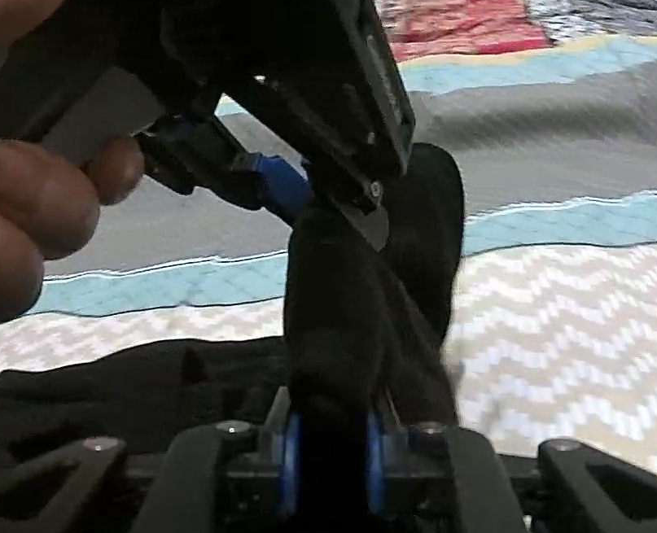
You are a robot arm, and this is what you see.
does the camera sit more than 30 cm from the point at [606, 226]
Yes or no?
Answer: yes
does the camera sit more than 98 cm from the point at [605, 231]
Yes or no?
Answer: no
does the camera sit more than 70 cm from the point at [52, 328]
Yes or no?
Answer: no
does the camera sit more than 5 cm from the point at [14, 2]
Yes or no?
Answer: yes
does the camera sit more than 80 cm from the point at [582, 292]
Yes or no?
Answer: no
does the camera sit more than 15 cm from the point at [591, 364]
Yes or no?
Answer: yes
